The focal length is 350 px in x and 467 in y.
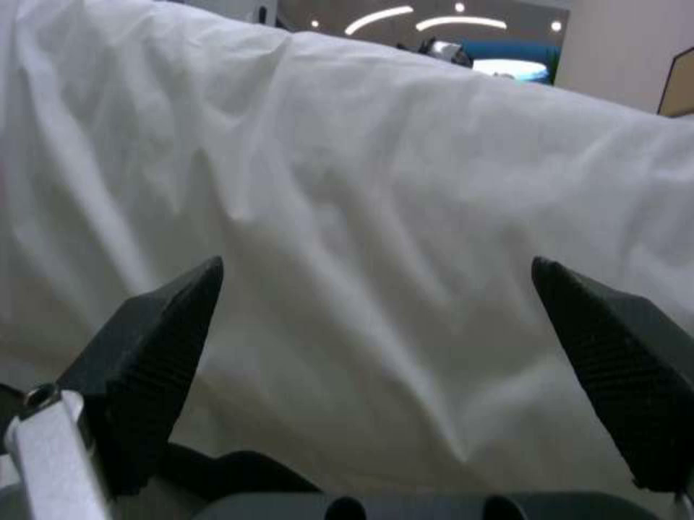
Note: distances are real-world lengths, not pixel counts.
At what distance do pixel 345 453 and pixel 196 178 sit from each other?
0.18m

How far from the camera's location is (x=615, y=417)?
3.46 inches

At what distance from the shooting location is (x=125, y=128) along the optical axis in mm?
240

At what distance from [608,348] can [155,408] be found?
0.11m

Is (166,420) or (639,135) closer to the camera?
(166,420)

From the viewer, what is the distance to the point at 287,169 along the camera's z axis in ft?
0.84

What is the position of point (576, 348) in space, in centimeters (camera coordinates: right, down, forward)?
(6.6, 1.9, 10.0)

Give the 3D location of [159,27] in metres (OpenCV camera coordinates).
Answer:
(-0.132, -0.125, 0.247)

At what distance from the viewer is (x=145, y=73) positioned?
241 millimetres

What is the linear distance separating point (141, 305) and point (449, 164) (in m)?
0.19

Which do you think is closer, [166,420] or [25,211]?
[166,420]

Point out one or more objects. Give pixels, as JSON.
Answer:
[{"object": "white sheet", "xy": [377, 217]}]

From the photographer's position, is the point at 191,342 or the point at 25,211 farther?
the point at 25,211

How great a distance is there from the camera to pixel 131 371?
0.244 feet

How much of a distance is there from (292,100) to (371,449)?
0.20m

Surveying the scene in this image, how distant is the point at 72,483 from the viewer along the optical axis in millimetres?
57

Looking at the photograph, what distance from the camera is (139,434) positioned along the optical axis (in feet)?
0.26

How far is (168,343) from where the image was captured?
0.09 meters
